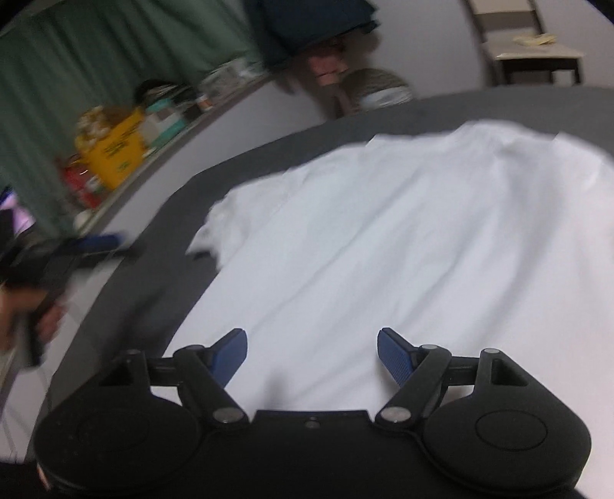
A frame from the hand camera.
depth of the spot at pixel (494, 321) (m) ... 0.14
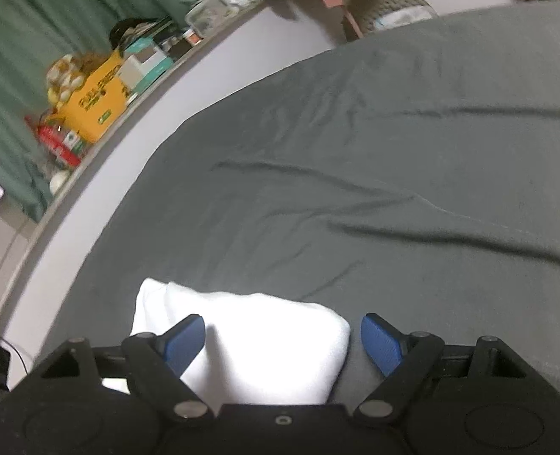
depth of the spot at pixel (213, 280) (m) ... 0.30
